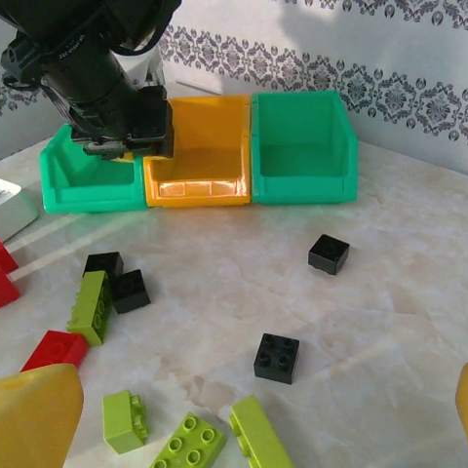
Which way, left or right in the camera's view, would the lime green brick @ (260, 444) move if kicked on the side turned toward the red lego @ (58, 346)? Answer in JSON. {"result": "right"}
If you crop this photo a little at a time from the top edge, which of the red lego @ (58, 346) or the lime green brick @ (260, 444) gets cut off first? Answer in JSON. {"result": "the red lego"}
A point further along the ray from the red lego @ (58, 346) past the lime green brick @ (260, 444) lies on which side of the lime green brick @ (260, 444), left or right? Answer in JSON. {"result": "right"}
